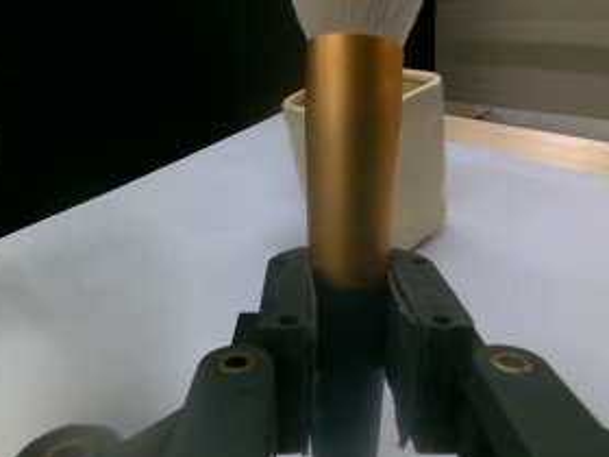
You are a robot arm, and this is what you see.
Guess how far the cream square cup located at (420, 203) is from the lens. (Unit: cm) 30.8 centimetres
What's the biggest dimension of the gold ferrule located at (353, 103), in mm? 40 millimetres
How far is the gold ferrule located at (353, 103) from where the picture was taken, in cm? 7.4 centimetres
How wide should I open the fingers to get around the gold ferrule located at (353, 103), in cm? 1.4 centimetres
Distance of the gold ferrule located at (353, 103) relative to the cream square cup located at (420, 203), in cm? 24.4 centimetres
